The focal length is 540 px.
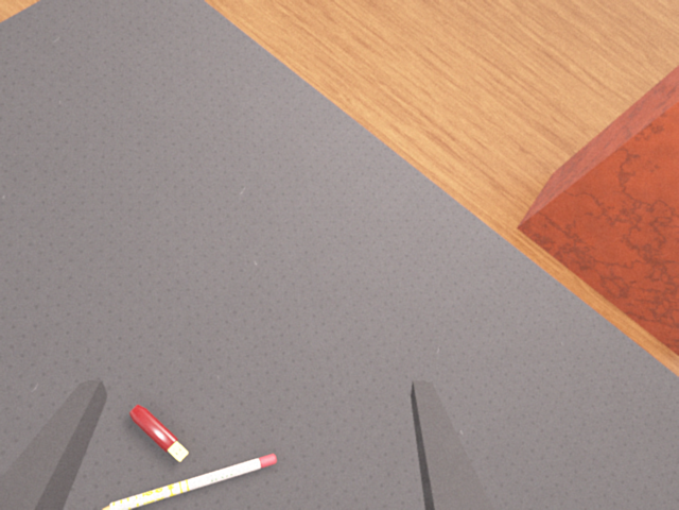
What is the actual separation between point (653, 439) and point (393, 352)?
262mm

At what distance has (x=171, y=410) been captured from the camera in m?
0.406

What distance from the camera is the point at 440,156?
5.636 feet

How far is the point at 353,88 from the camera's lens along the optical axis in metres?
1.735

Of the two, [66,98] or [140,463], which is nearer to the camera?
[140,463]

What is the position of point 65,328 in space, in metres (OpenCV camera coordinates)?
(-0.210, 0.056, 0.410)

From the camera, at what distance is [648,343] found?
1641mm

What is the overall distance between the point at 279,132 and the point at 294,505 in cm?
33.3

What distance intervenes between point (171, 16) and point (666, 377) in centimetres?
61.6

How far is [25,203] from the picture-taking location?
43.9 cm

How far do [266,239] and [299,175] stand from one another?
0.248 feet

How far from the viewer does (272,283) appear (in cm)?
46.5

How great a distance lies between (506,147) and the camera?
180.4 centimetres

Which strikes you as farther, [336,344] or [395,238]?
[395,238]

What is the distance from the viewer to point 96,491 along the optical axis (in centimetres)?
37.4

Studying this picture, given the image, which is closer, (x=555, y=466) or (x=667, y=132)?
(x=555, y=466)

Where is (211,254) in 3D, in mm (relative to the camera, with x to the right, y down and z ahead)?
(-110, 0, 462)
